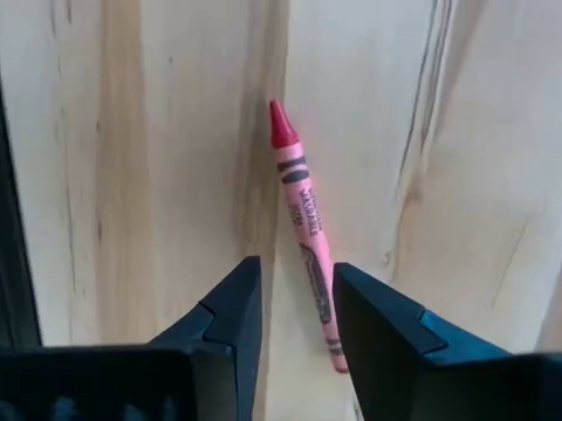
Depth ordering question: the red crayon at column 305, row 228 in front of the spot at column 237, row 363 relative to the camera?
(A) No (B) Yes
A

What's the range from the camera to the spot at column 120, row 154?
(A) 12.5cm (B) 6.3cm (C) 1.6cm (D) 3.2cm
A

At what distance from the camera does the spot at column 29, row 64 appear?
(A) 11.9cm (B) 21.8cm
A

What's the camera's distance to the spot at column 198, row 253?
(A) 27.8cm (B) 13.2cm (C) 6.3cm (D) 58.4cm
B

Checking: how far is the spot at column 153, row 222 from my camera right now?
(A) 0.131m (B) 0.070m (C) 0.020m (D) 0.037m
A

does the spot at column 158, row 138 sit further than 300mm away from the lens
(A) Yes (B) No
B

